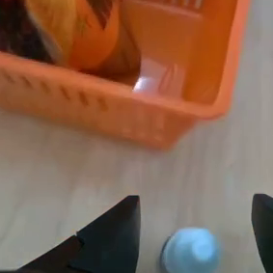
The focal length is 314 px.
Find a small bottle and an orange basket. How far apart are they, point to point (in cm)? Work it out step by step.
Small bottle: at (189, 257), depth: about 11.4 cm
Orange basket: at (173, 119), depth: about 10.3 cm
Gap in the image plane: about 5.0 cm
Depth gap = 11.4 - 10.3 = 1.1 cm
Total distance = sqrt(gap in the image plane^2 + depth gap^2) = sqrt(5.0^2 + 1.1^2) = 5.1 cm
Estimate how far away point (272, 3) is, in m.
0.193
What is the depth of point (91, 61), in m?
0.129
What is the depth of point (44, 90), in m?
0.111
